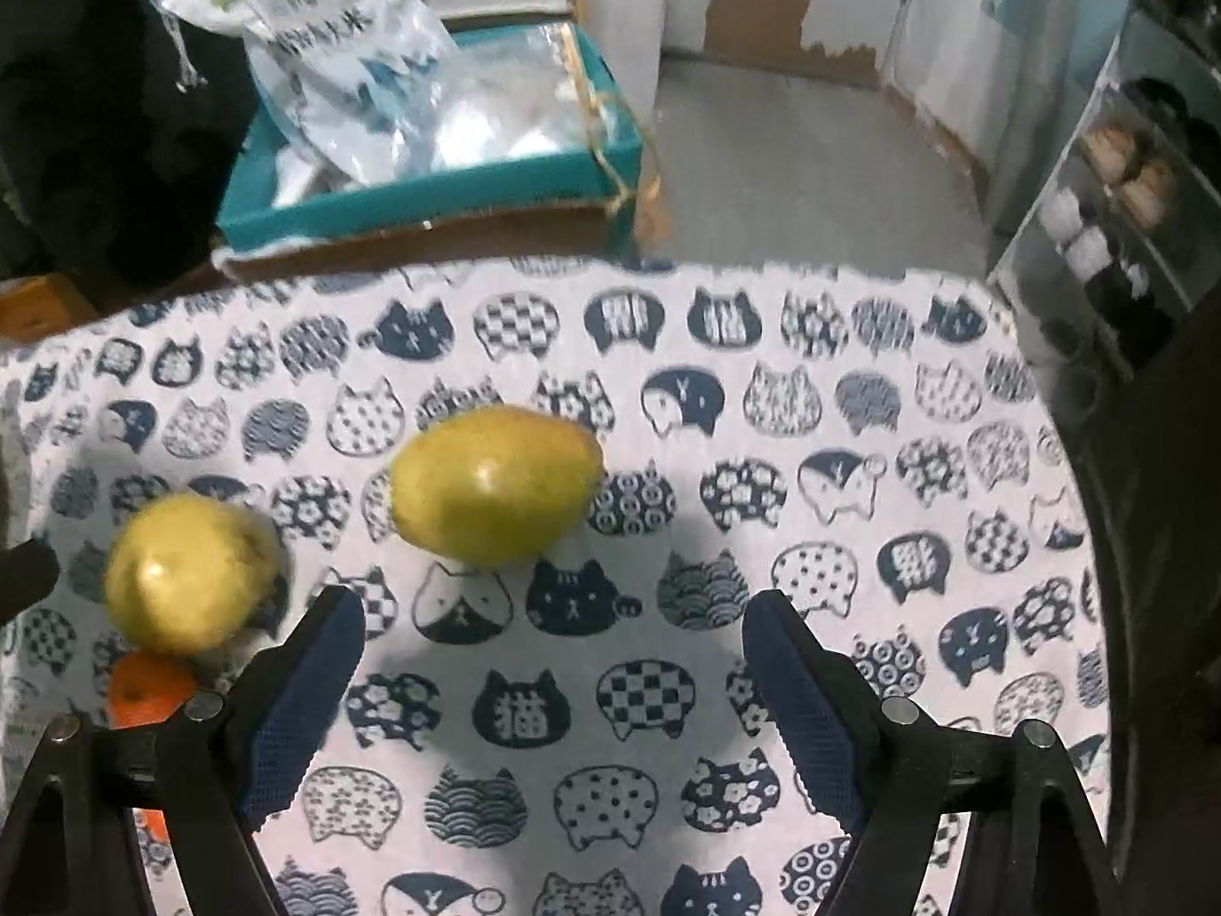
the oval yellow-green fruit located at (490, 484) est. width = 7 centimetres
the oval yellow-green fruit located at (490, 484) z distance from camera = 19 centimetres
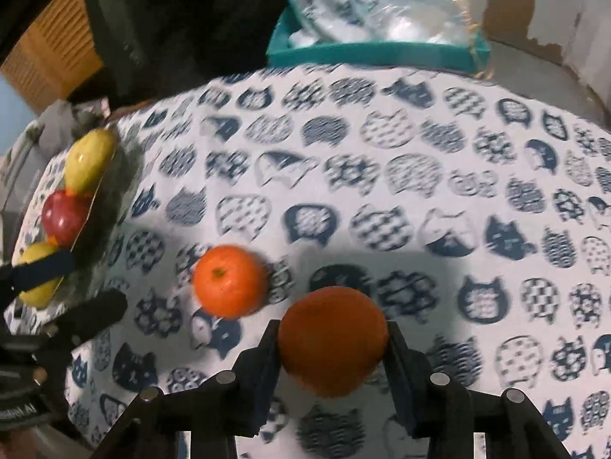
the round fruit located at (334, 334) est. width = 4 centimetres
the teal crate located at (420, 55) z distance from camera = 28 centimetres
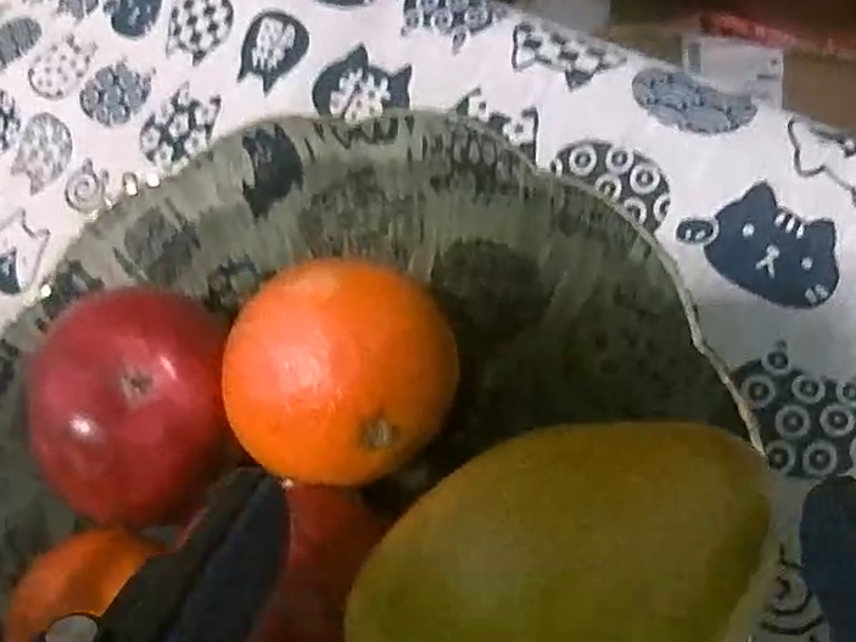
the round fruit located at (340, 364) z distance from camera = 17 centimetres
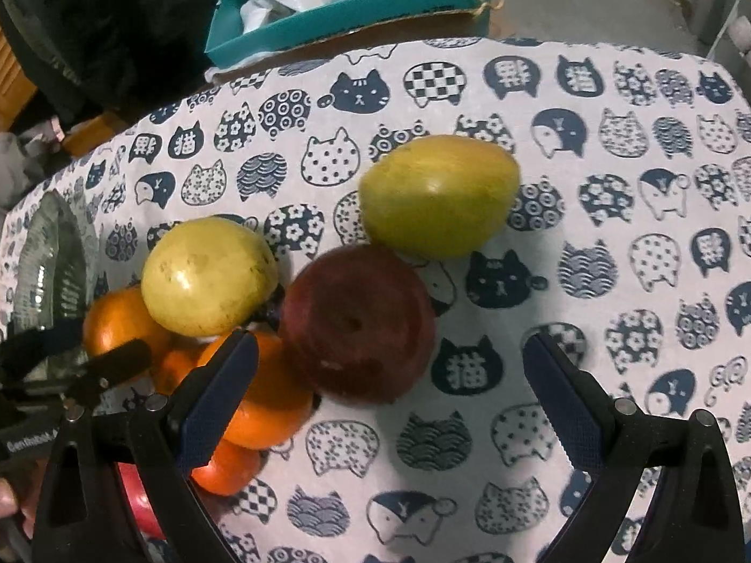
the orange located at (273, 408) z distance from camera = 13 centimetres
